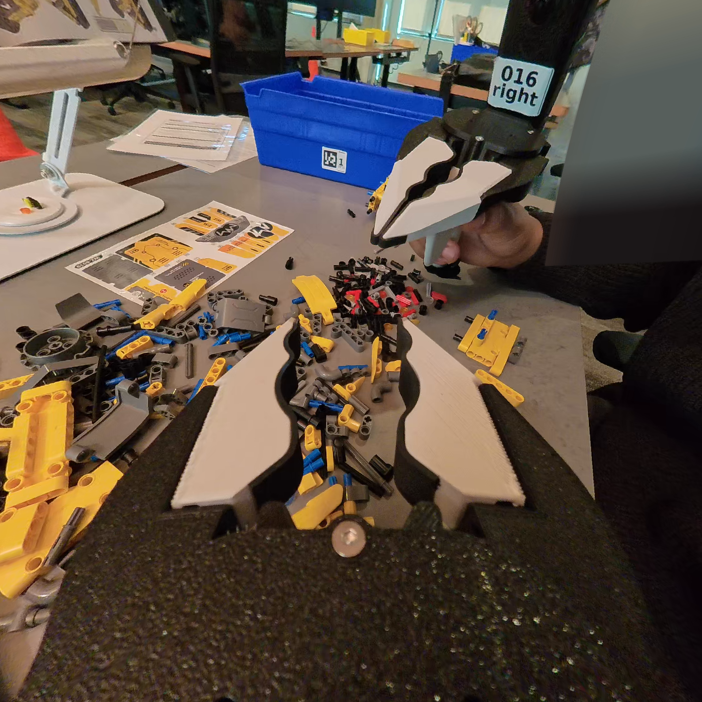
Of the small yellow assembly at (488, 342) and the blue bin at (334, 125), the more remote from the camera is the blue bin.
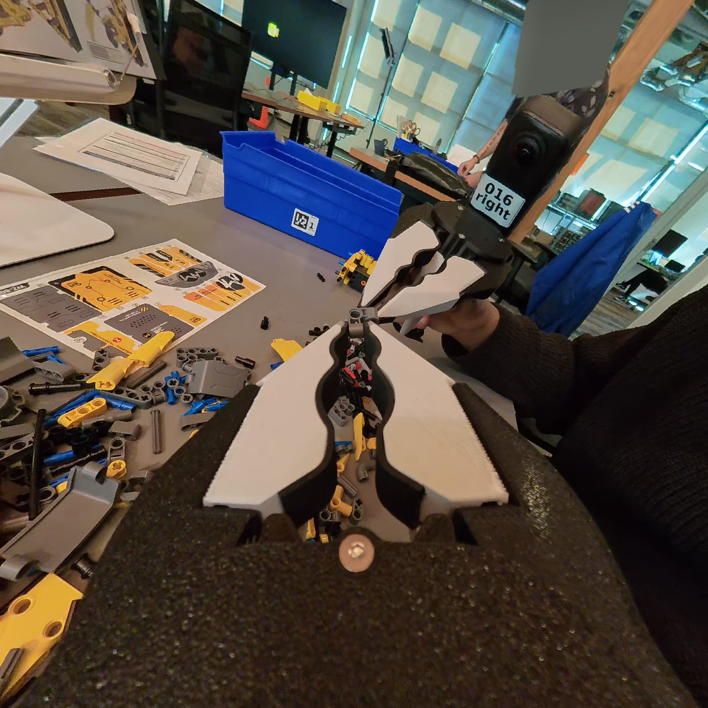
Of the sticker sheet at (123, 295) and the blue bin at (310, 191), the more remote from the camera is the blue bin.
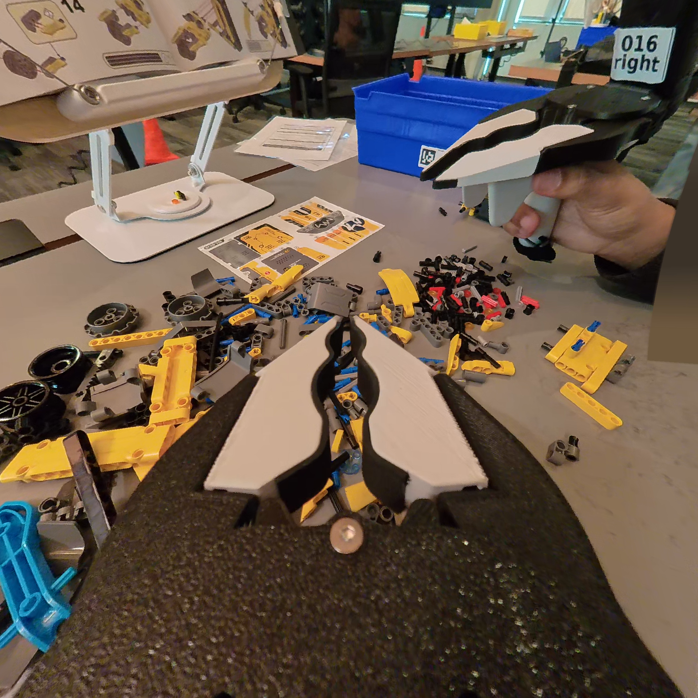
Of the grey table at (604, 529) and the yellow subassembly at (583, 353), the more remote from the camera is the yellow subassembly.
